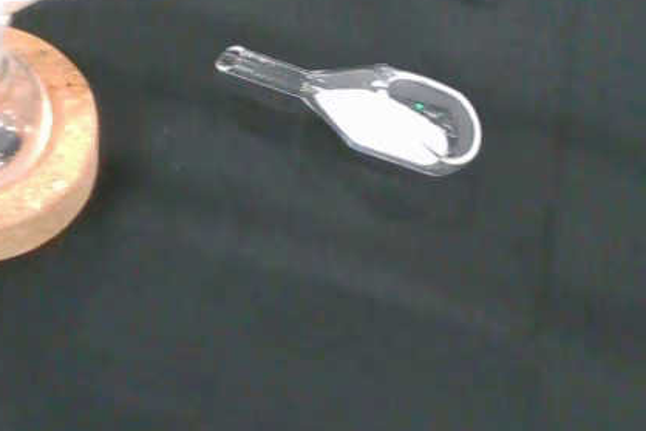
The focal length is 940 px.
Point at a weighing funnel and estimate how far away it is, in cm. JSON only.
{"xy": [377, 111], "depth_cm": 36.8}
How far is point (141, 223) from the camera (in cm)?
34.0
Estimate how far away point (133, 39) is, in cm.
37.1
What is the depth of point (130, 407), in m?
0.31
